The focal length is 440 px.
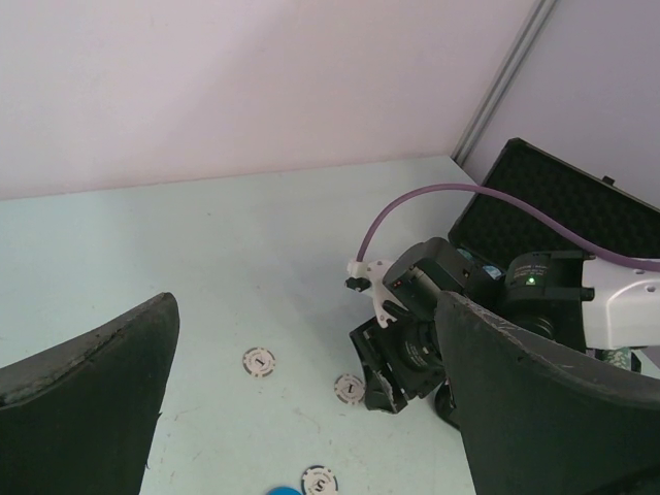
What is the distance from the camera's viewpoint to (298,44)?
0.668 meters

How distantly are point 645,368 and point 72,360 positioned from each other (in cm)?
87.0

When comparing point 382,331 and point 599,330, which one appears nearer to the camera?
point 599,330

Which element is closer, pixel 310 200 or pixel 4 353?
pixel 4 353

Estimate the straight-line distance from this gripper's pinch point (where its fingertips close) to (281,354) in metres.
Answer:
0.441

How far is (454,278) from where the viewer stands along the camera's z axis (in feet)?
1.262

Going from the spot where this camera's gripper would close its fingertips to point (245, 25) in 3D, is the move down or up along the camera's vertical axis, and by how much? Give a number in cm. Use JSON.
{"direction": "up", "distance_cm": 32.7}

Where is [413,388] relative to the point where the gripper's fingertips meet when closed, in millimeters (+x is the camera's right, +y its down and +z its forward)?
(95, 130, 322)

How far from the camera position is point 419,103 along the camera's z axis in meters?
0.882

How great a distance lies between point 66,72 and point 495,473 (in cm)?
64.1

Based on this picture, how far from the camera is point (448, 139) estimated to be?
101.2cm

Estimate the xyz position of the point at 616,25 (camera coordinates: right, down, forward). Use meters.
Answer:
(0.476, -0.370, 0.755)

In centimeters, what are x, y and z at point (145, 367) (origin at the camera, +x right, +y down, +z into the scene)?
(-4.9, 3.2, 11.6)

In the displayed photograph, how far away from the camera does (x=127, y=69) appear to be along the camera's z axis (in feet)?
1.894

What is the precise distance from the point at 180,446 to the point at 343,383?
20.8 centimetres

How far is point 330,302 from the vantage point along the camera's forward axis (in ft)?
2.135

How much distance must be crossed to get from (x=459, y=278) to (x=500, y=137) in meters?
0.701

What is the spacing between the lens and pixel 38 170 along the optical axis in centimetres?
61.6

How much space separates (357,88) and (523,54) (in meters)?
0.365

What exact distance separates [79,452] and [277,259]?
0.598m

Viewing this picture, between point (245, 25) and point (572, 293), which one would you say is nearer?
point (572, 293)

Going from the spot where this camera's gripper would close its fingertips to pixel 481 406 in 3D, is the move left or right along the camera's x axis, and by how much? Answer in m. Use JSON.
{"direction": "right", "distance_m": 0.045}

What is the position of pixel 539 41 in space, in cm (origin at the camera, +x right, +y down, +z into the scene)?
(40.2, -39.5, 86.5)

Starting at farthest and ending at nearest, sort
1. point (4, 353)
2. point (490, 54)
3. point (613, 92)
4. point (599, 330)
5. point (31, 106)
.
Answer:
point (490, 54), point (613, 92), point (31, 106), point (4, 353), point (599, 330)

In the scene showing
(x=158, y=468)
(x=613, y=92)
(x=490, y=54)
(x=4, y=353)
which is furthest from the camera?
(x=490, y=54)

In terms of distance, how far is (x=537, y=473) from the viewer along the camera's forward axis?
0.084 meters

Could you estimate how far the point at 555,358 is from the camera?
0.291 ft
